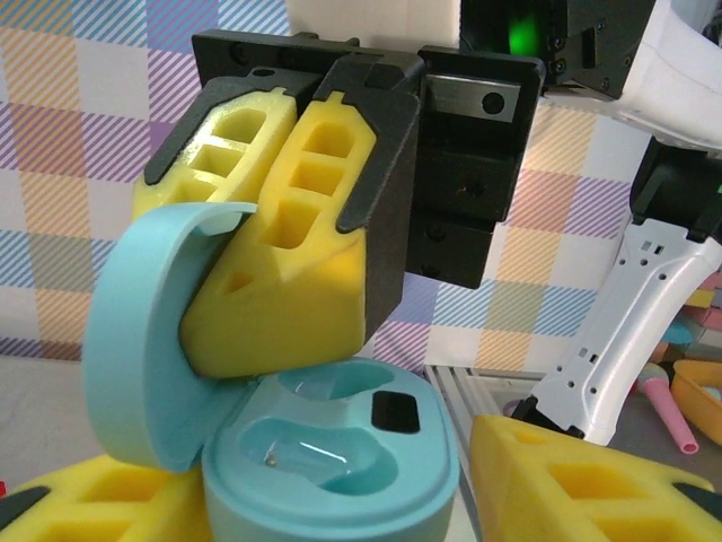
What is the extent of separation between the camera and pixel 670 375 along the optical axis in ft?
2.387

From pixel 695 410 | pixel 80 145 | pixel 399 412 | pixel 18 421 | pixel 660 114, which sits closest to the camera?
pixel 399 412

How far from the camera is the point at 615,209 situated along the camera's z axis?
0.677 metres

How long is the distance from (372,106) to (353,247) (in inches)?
1.41

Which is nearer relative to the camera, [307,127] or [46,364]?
[307,127]

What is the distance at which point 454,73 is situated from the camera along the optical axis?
0.117 metres

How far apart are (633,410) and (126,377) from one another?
818 millimetres

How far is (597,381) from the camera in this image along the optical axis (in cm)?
36.7

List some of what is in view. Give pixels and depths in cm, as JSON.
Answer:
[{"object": "blue charging case", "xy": [339, 452], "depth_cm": 7.1}]

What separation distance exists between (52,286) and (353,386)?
0.731m

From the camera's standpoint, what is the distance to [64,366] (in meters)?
0.616

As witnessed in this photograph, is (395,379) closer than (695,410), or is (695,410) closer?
(395,379)

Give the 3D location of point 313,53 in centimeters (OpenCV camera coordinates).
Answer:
(-1.1, -5.8, 11.7)

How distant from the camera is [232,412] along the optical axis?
0.078 m

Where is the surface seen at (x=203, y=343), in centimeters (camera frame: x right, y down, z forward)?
(-2.5, 1.2, 7.4)

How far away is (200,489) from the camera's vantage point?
0.069m

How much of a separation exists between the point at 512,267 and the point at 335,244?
2.194 feet

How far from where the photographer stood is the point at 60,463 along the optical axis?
1.518ft
